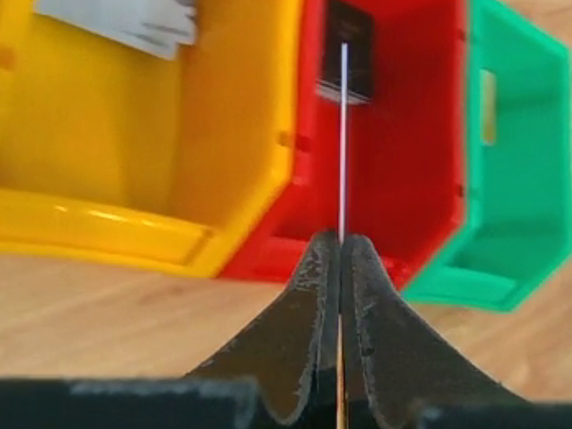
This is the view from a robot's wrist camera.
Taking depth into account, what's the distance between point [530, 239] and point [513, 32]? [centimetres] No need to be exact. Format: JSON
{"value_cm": 14}
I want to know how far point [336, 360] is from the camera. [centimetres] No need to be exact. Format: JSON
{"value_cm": 9}
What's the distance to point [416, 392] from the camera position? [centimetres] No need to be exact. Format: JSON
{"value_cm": 7}
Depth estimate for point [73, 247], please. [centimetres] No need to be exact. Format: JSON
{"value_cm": 28}
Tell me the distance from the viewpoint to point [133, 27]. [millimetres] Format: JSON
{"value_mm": 323}
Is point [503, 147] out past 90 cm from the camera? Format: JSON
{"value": false}
